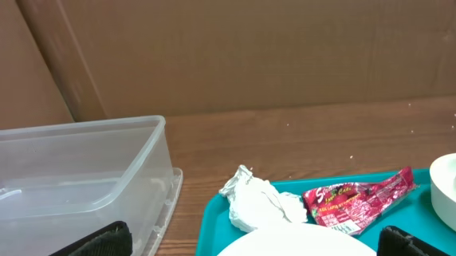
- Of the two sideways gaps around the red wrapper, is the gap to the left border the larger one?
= yes
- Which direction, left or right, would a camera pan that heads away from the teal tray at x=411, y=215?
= left
